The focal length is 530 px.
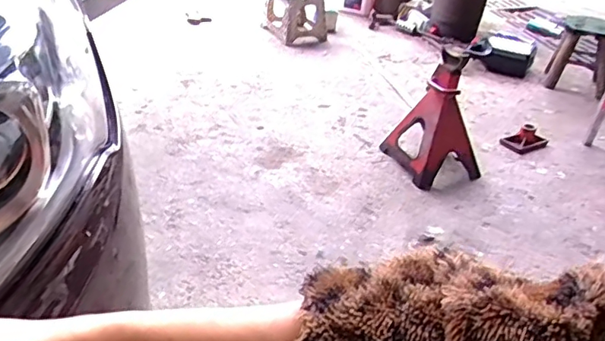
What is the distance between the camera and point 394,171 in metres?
1.632

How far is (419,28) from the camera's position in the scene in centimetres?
238.5

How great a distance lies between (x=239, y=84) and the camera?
207.7 cm

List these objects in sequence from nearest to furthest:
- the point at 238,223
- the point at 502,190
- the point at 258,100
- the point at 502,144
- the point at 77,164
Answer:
the point at 77,164 → the point at 238,223 → the point at 502,190 → the point at 502,144 → the point at 258,100

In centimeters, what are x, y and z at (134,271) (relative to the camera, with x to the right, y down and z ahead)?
(-18.8, 11.3, 59.4)

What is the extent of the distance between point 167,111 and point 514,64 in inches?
52.41

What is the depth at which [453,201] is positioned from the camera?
1.526m

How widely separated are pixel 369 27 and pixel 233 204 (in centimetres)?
138.0

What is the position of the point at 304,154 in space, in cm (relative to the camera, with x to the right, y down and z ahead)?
(0.6, -5.2, 168.8)

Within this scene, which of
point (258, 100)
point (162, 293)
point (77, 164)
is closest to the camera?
point (77, 164)

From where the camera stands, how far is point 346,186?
1582 millimetres

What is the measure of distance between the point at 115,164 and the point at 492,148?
1.478 metres

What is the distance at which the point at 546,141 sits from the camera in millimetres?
1799

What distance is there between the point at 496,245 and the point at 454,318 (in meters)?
1.209

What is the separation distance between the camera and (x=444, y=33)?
241.1cm

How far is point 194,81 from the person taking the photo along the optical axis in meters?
2.095

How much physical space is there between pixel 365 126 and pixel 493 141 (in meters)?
0.429

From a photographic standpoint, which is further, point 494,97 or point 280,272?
point 494,97

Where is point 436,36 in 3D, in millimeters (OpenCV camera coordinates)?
(611, -611, 2417)

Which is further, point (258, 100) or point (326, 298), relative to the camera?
point (258, 100)

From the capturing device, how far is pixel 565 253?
1.362 meters

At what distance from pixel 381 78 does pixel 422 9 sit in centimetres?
47.3

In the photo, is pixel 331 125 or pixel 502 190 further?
pixel 331 125
